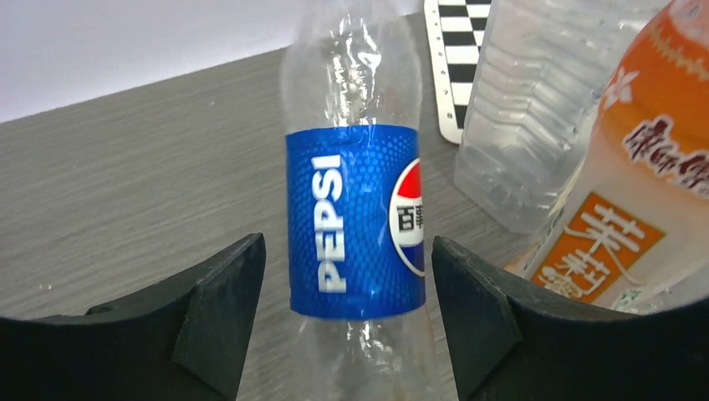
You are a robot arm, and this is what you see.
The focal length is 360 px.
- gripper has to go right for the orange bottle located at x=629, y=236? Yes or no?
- Yes
